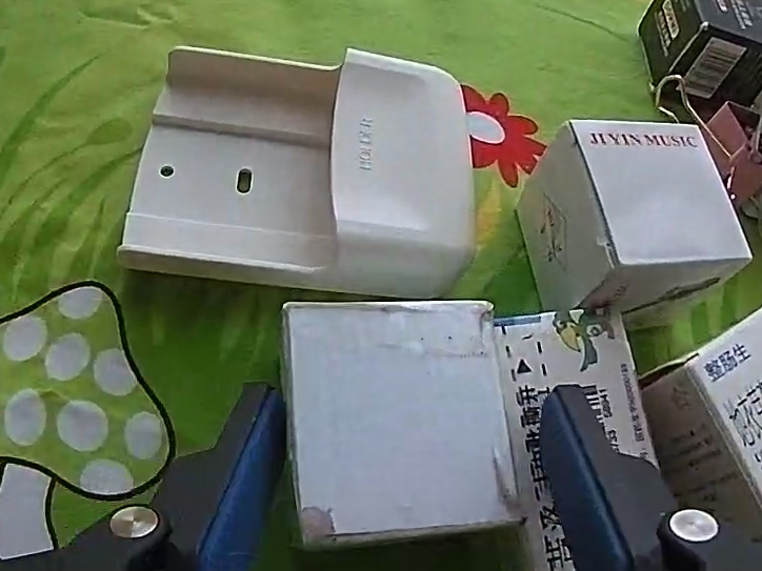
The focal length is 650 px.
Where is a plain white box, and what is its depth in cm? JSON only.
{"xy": [395, 391], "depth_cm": 11.2}
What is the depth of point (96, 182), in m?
0.157
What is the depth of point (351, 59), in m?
0.161
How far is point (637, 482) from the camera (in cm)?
8.7
